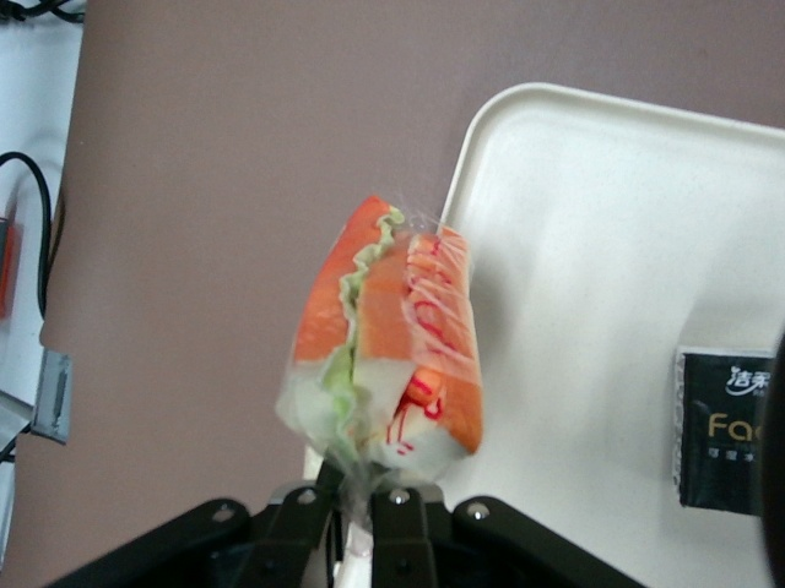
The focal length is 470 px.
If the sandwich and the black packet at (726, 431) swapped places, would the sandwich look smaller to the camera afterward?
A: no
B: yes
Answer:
B
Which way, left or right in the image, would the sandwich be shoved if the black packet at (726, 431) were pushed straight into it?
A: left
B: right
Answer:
A
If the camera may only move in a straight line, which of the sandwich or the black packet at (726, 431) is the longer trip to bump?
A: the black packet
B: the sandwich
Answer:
A
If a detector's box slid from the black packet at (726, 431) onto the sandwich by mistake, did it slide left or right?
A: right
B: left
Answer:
B
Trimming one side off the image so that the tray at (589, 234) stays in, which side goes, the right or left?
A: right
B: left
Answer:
B
